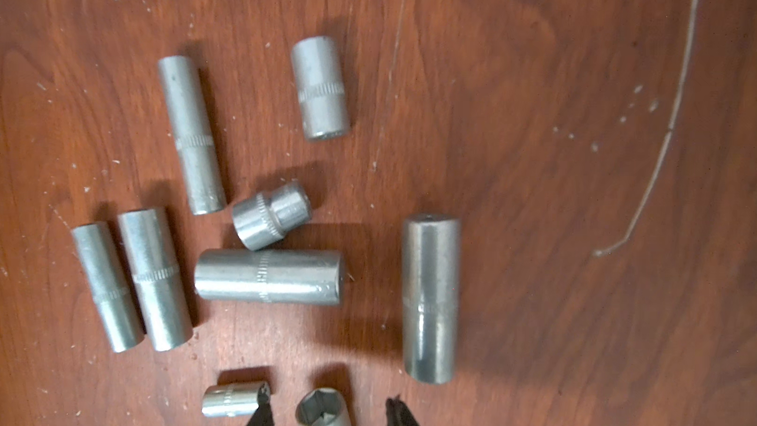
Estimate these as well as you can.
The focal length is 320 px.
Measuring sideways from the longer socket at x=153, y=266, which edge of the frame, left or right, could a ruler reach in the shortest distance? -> left
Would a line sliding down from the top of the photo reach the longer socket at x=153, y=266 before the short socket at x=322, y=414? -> yes
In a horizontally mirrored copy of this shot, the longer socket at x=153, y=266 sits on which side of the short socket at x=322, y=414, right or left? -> right
